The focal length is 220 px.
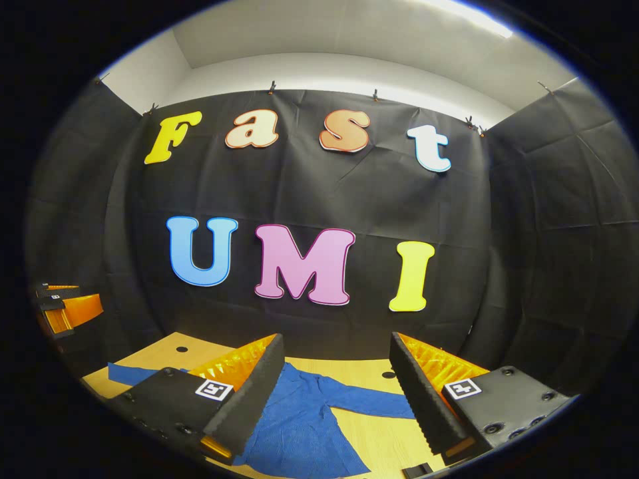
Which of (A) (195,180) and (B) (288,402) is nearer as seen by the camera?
(B) (288,402)

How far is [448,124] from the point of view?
81.8cm

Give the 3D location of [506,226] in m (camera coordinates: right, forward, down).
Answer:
(0.830, 0.685, -0.074)

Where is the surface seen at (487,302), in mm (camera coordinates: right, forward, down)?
(746, 698, 318)

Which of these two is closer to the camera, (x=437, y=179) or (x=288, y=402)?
(x=288, y=402)

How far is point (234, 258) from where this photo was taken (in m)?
0.77

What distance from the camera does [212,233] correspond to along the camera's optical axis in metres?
0.77

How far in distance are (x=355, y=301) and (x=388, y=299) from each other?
12.7 cm

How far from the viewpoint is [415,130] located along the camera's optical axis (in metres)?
0.80

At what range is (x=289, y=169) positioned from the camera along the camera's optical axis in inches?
29.65

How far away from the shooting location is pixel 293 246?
0.75m

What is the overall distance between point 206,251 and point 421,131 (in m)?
1.13

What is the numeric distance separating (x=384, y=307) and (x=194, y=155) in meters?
1.07

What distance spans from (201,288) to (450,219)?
1.09 m

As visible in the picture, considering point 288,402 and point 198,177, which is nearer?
point 288,402

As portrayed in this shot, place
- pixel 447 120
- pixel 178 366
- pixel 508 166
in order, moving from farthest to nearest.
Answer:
1. pixel 447 120
2. pixel 508 166
3. pixel 178 366

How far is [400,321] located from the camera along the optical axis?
756 mm

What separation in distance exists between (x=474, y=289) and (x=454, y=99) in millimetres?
1341

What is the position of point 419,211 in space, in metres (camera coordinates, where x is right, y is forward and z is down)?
(0.388, 0.768, -0.126)

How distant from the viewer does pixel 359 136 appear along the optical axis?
0.79 metres

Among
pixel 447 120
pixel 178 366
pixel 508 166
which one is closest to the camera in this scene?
pixel 178 366

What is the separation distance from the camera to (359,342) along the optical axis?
30.25 inches

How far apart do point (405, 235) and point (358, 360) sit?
635mm
